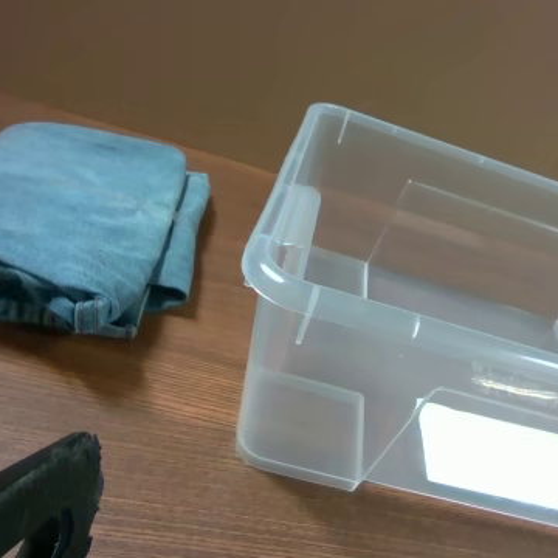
Query: fingertips to the container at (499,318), forward component along the tool axis only? Round it.
Result: About 14 inches
Query: Give me the side offset to the container, measured from the fingertips. Round it.
Result: 6 inches to the right
